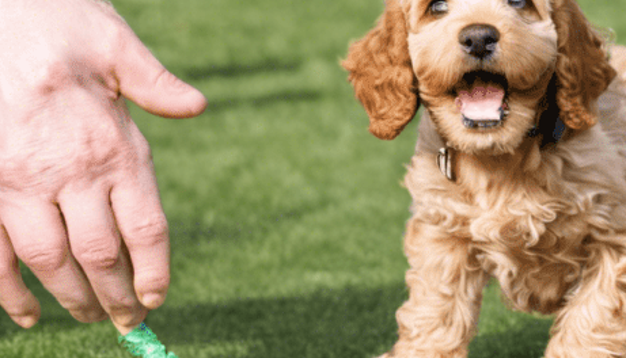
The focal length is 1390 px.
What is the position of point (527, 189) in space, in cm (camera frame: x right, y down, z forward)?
(55, 3, 352)

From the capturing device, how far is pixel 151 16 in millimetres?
9100

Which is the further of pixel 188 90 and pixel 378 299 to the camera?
pixel 378 299

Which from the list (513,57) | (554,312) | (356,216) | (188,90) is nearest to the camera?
(188,90)

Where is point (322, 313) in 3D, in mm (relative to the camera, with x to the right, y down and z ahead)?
(33, 447, 4628)

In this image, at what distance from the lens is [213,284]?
16.5 feet

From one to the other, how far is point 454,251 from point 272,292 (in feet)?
4.33

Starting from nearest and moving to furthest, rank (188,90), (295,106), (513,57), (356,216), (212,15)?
(188,90) < (513,57) < (356,216) < (295,106) < (212,15)

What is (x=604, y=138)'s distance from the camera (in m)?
3.57

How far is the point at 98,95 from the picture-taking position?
2184 mm

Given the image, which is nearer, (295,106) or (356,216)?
(356,216)

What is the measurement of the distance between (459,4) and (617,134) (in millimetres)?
593

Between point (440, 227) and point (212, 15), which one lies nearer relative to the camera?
point (440, 227)

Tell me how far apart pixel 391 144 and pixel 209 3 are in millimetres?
2780

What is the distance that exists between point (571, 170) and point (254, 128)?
390 centimetres

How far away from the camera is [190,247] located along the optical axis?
5523mm

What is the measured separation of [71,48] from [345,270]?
313 cm

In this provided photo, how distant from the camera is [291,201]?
622 cm

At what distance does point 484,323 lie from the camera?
455 cm

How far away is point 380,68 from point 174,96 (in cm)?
142

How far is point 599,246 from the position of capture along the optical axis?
3.63 m

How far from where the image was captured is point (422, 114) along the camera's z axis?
377cm

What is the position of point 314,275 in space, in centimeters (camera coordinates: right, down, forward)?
(1, 35, 511)
